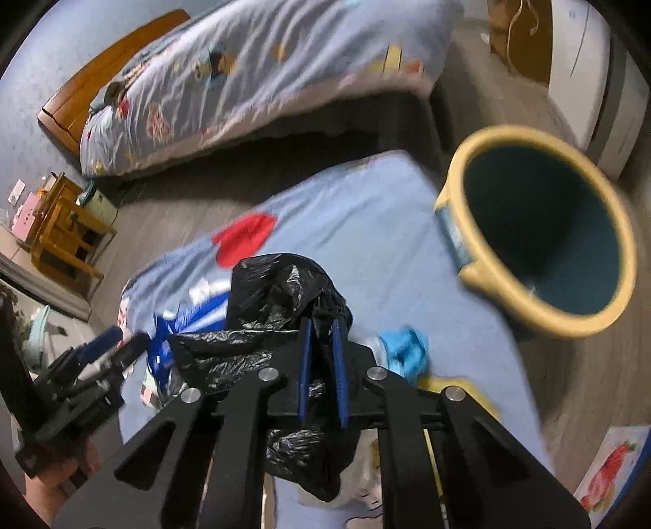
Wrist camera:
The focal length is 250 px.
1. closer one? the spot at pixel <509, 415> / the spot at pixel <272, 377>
the spot at pixel <272, 377>
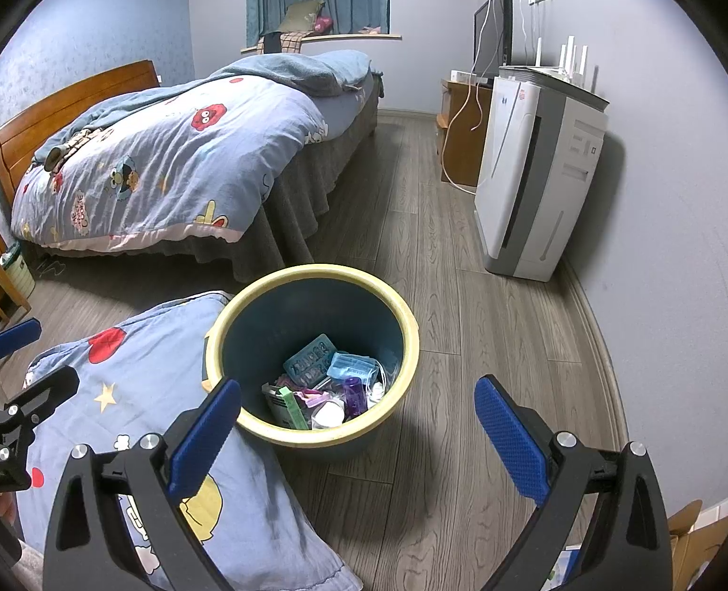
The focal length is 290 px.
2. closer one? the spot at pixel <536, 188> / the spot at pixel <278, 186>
the spot at pixel <278, 186>
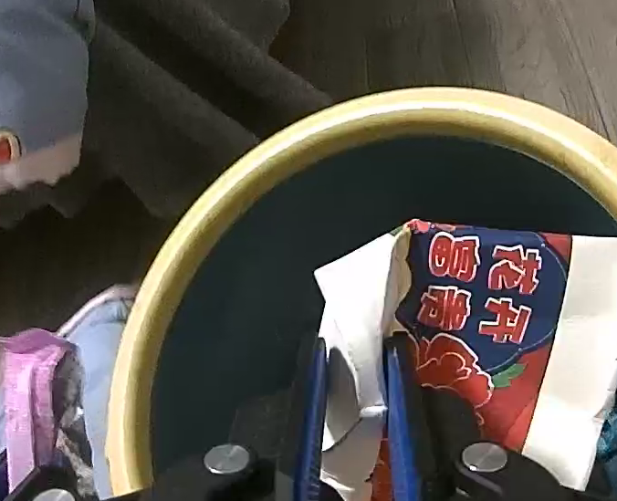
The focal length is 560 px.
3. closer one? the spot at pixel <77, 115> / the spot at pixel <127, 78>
the spot at pixel <77, 115>
